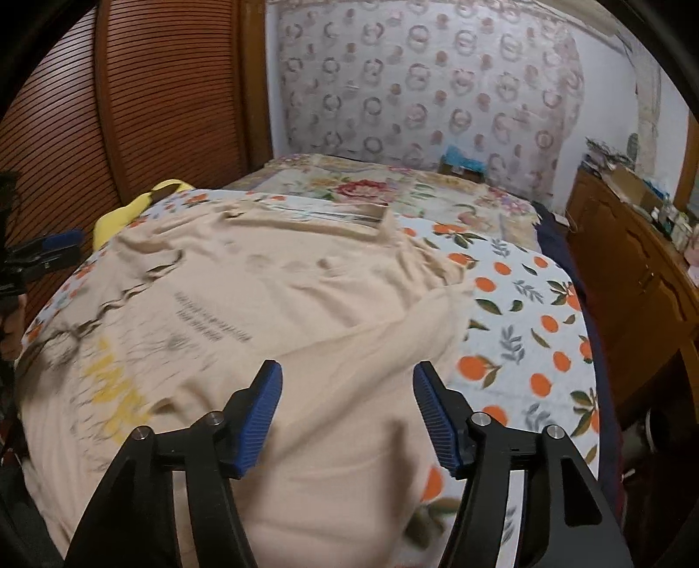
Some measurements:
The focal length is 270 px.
1. How much is the distance from the collar at [350, 221] to the spot at pixel [202, 402] in centimeters? Number only.
25.7
2. How much is the distance from the spot at pixel [318, 486] to the spot at pixel [304, 314] in centimeters? Number only.
13.7
3. How much is the distance from the spot at pixel [251, 516] to the spot at pixel [393, 102] in centimeters? Number only.
207.3
4. How much is the distance from the spot at pixel [295, 133] to the spot at pixel [164, 320] in centimeters? Number only.
217.5
5. quick check: the collar at [350, 221] or the spot at pixel [304, 314] closer to cam?
spot at pixel [304, 314]
6. Guess how far the spot at pixel [393, 102] is from the lens. In centimeters, please. Number only.
150.5
7. What's the camera's distance to the spot at pixel [318, 486] in centimeters? Number only.
12.6
